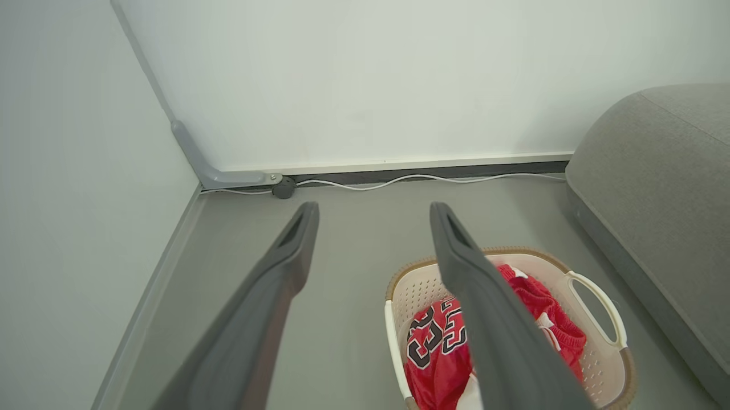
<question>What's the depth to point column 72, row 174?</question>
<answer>33.3 cm</answer>
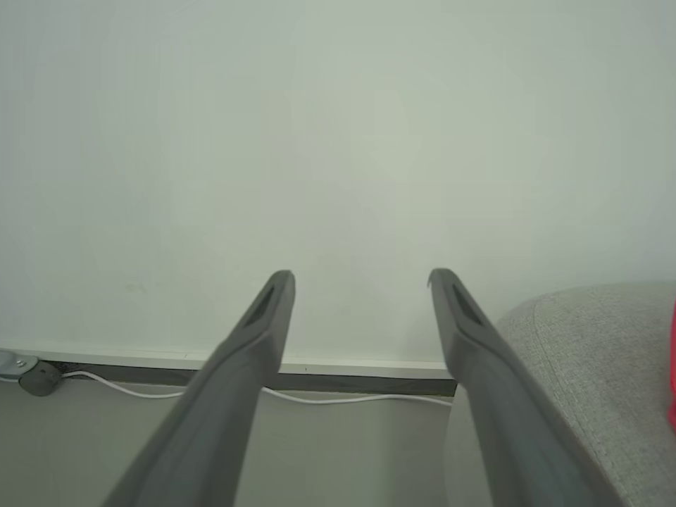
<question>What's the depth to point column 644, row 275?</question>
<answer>40.3 cm</answer>
